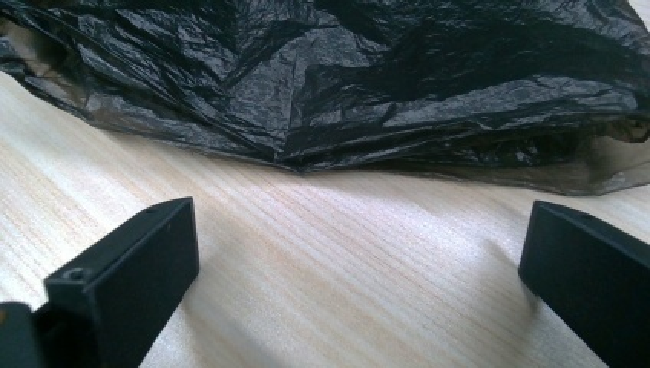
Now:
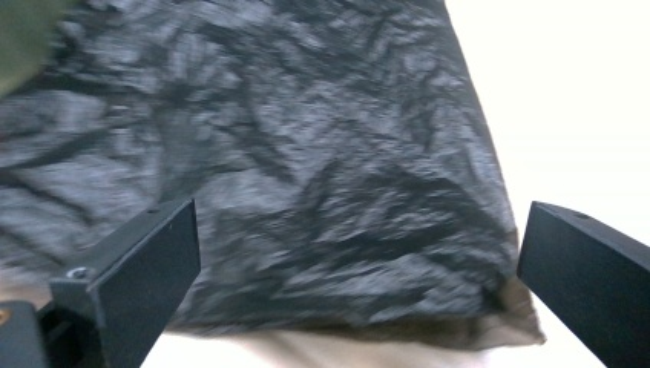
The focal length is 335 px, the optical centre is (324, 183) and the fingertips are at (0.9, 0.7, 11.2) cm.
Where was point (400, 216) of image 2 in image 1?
[514, 54]
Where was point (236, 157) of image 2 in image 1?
[321, 16]
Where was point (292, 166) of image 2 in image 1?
[380, 28]
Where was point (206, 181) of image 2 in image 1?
[292, 38]
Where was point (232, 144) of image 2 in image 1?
[315, 5]
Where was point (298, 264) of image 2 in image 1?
[402, 99]
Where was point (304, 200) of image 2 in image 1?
[398, 55]
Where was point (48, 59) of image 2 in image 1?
out of view
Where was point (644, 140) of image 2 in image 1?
out of view
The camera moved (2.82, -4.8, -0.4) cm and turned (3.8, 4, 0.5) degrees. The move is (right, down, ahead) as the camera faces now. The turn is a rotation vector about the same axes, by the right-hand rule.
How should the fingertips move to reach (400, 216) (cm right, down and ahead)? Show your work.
In image 1: (514, 54)
Lens distortion: small
Without the rotation = (514, 54) rotated by (-3.8, -4, -0.5) degrees = (479, 81)
Shift in y = 81 - 216 = -135 px
Pixels from centre = 81 - 183 = -102 px
Depth = (focal length * move down - pixels from centre * move ahead) / shift = (335 * (-4.8) - (-102) * (-0.4)) / (-135) = (-1608 - 40.8) / (-135) = -1648.8 / (-135) = 12.2 cm
Right of the camera = (x - centre x) * depth / focal length = (400 - 324) * 12.2 / 335 = 2.8 cm
Down from the camera = (y - centre y) * depth / focal length = (216 - 183) * 12.2 / 335 = 1.2 cm
From the fingertips = (right, down, depth) - fingertips = (2.8, 1.2, 12.2) - (0.9, 0.7, 11.2) = (1.9, 0.5, 1.0) cm
Between the fingers? maybe
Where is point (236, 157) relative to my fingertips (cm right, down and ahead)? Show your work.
In image 1: (321, 16)
Lens distortion: small
Without the rotation = (321, 16) rotated by (-3.8, -4, -0.5) degrees = (297, 43)
Shift in y = 43 - 157 = -114 px
Pixels from centre = 43 - 183 = -140 px
Depth = (focal length * move down - pixels from centre * move ahead) / shift = (335 * (-4.8) - (-140) * (-0.4)) / (-114) = (-1608 - 56) / (-114) = -1664 / (-114) = 14.6 cm
Right of the camera = (x - centre x) * depth / focal length = (236 - 324) * 14.6 / 335 = -3.8 cm
Down from the camera = (y - centre y) * depth / focal length = (157 - 183) * 14.6 / 335 = -1.1 cm
From the fingertips = (right, down, depth) - fingertips = (-3.8, -1.1, 14.6) - (0.9, 0.7, 11.2) = (-4.7, -1.8, 3.4) cm
Between the fingers? no
